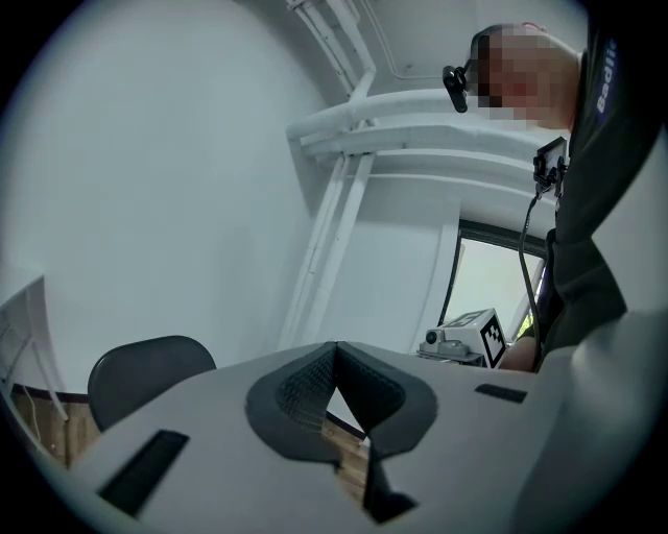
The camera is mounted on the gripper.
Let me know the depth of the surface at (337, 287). 1147 millimeters
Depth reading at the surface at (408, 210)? 1034 millimeters
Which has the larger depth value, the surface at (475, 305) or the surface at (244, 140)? the surface at (475, 305)
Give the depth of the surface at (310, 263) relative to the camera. 1041 millimeters
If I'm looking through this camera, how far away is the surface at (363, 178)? 1020 millimeters
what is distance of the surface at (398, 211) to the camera 1068 millimeters
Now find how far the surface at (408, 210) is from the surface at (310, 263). 792 millimeters
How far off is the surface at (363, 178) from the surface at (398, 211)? 340 millimeters
